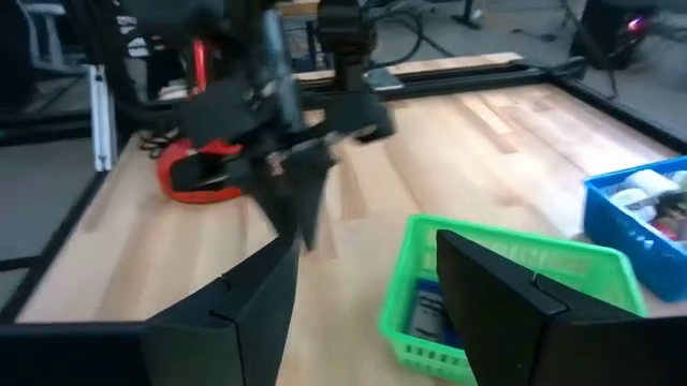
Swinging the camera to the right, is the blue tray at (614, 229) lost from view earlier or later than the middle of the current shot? Later
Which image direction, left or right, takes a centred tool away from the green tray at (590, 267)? Left
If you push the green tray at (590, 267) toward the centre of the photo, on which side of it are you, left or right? Right
